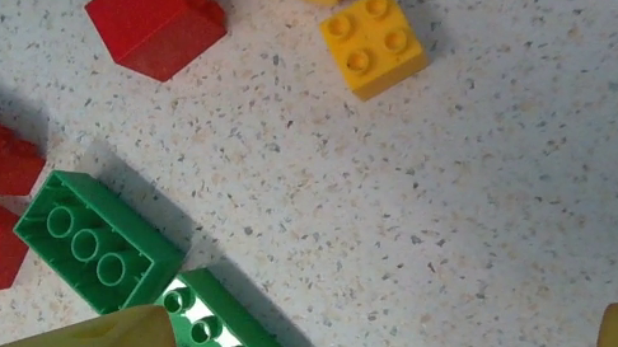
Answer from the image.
If an object sitting exactly at the photo's centre swapped places with the red cube seen at (155, 19), which way would the red cube seen at (155, 19) move, right or left? Format: JSON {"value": "right"}
Compared with the spot now at the image centre, does the red cube seen at (155, 19) slip out of the picture earlier or later when the camera turns right? Format: JSON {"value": "earlier"}
